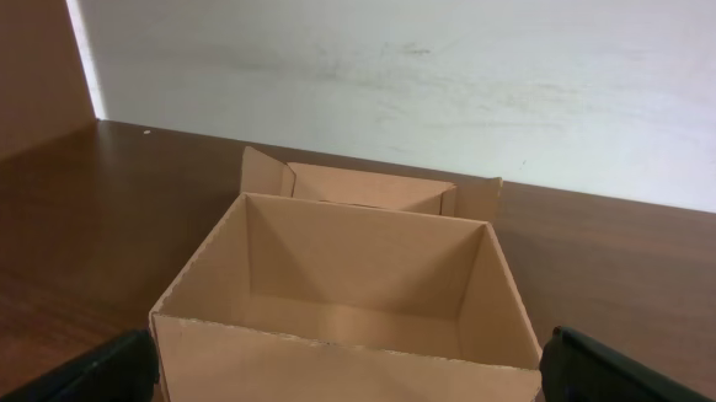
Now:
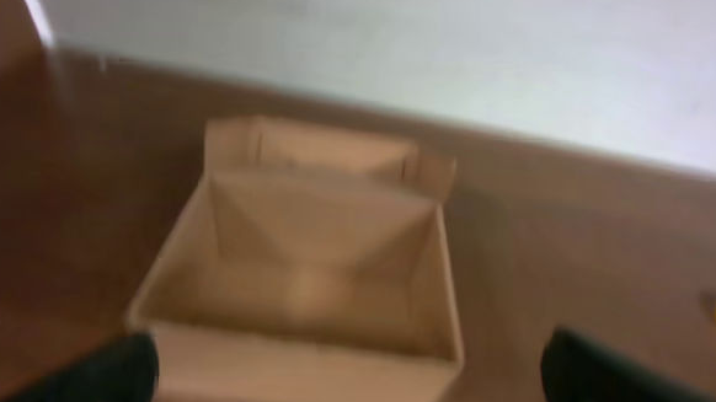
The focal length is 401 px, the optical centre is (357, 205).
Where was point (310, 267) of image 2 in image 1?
[347, 303]
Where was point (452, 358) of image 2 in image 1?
[530, 364]
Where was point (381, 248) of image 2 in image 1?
[426, 275]
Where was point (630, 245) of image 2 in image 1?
[705, 286]
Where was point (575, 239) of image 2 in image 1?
[638, 280]
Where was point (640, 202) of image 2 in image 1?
[702, 246]
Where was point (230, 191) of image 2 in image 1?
[266, 210]
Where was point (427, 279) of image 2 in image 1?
[483, 299]
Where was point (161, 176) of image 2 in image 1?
[193, 221]
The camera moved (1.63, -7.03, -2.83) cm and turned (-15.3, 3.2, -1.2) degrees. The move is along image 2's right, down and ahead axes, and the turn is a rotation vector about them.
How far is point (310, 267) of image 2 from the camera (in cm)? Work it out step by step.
Same point in image 1: (347, 303)
Lens distortion: small
With the camera's turn undone = (347, 303) rotated by (15.3, -3.2, 1.2) degrees = (324, 194)
Parallax in y = 194 − 267 = -73 px
Pixels from centre = 194 − 205 = -11 px
Depth = (focal length × move down − pixels from centre × move ahead) / parallax = (401 × (-7.03) − (-11) × (-2.83)) / (-73) = (-2819.03 − 31.13) / (-73) = -2850.16 / (-73) = 39.0 cm
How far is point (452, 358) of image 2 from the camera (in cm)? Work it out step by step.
Same point in image 1: (530, 364)
Lens distortion: small
With the camera's turn undone = (530, 364) rotated by (15.3, -3.2, 1.2) degrees = (492, 250)
Parallax in y = 250 − 358 = -108 px
Pixels from centre = 250 − 205 = 45 px
Depth = (focal length × move down − pixels from centre × move ahead) / parallax = (401 × (-7.03) − 45 × (-2.83)) / (-108) = (-2819.03 − (-127.35)) / (-108) = -2691.68 / (-108) = 24.9 cm
